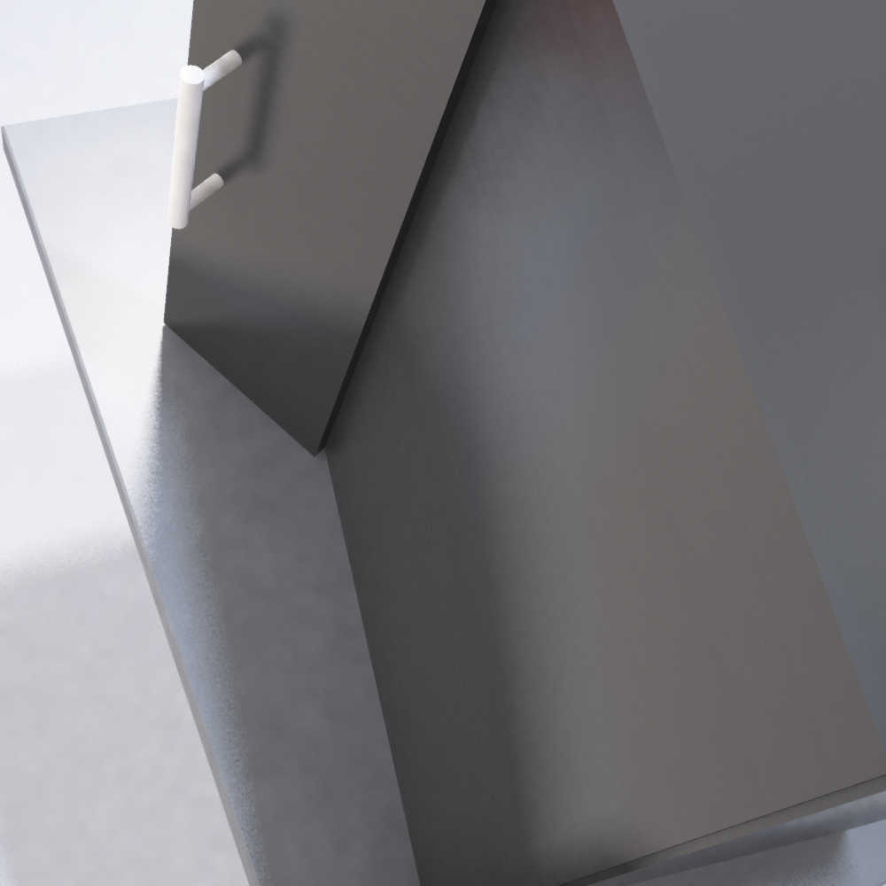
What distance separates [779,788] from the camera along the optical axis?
362 millimetres

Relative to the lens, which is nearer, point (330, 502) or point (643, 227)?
point (643, 227)

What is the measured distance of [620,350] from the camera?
16.67 inches

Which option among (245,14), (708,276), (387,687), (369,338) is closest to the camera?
(708,276)

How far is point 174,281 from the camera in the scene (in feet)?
2.651

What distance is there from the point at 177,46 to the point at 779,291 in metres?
1.720

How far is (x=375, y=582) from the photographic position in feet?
2.522

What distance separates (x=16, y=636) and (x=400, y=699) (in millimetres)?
897

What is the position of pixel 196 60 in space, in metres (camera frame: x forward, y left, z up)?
(0.627, 0.122, 0.189)

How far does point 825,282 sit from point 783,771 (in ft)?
0.465

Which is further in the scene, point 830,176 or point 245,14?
point 245,14

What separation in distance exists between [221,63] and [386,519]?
26.8cm

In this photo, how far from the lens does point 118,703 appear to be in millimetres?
1494

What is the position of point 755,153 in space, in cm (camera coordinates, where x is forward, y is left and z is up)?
(38.8, -9.6, 8.9)

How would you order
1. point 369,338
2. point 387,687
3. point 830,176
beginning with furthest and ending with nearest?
point 387,687
point 369,338
point 830,176

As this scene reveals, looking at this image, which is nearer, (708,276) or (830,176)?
(708,276)

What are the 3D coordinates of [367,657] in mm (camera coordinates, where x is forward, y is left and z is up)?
(802, 48, -136)

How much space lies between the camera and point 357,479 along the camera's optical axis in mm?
780

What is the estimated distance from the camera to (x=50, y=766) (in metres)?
1.446

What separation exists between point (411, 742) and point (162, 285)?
36.2 cm

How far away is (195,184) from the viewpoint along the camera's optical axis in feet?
2.328

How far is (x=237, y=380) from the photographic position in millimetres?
846

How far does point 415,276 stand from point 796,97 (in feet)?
0.838
